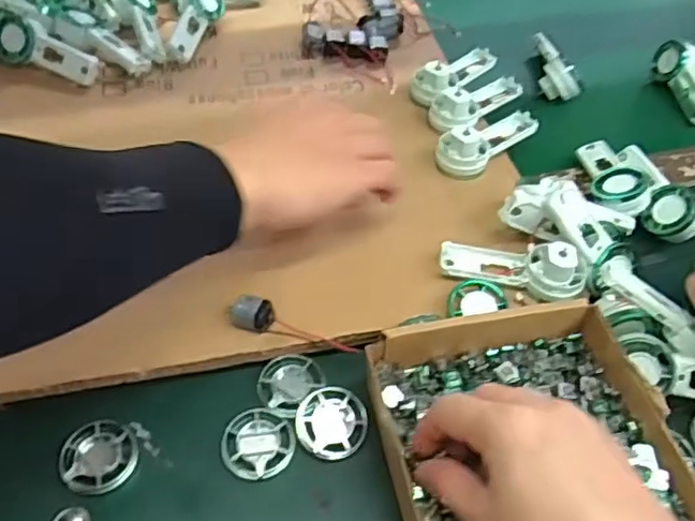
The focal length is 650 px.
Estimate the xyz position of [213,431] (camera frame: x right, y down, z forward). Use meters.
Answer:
(-0.077, 0.099, 0.374)

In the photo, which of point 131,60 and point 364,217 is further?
point 131,60

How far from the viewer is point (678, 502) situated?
0.328 m

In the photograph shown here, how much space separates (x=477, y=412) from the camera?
29.9 cm

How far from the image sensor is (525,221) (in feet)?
1.432

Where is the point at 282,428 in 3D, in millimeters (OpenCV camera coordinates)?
(-37, 96, 372)

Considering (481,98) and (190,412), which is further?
(481,98)

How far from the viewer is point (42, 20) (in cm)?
55.9

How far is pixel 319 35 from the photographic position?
1.978ft

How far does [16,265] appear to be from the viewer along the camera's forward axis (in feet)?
0.827

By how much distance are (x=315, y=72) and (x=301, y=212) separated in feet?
0.776

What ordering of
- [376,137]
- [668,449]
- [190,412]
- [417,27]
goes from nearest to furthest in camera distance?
[668,449], [190,412], [376,137], [417,27]

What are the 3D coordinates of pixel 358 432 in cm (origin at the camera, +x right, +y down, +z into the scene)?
(0.6, 9.9, 37.2)

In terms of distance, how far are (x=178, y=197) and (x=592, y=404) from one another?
0.253 m

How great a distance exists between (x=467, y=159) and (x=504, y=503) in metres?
0.286

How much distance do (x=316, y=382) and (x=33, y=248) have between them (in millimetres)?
188

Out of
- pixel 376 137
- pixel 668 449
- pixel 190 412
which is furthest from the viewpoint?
pixel 376 137

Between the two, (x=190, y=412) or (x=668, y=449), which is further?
(x=190, y=412)

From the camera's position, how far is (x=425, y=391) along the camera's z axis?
374 mm

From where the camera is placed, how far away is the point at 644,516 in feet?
0.846

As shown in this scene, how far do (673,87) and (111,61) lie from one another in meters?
0.513

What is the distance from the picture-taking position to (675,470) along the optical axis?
0.332 m

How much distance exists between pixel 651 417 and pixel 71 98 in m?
0.496
